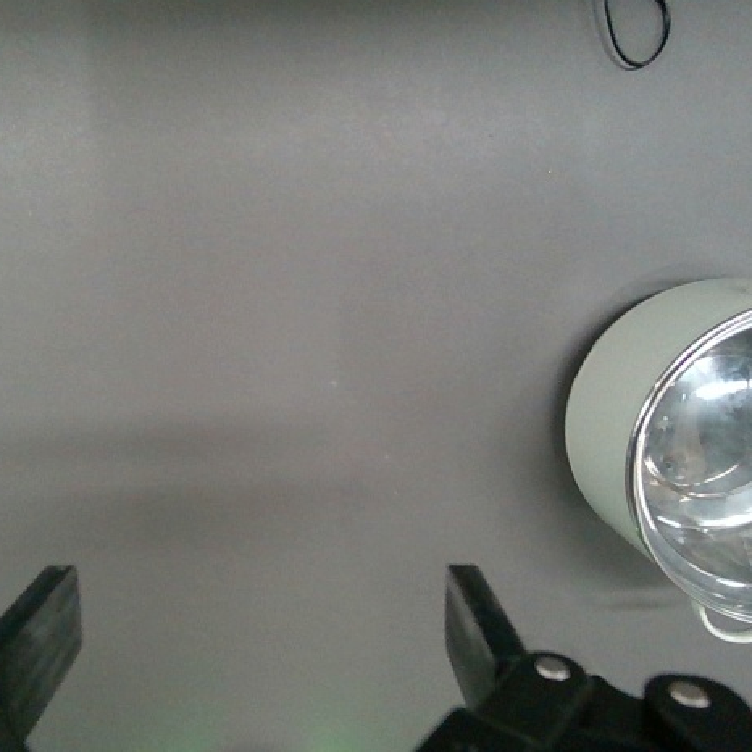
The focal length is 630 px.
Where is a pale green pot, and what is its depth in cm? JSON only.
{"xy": [626, 446], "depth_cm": 45.4}
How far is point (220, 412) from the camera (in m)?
0.581
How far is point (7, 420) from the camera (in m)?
0.587
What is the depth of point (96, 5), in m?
0.515
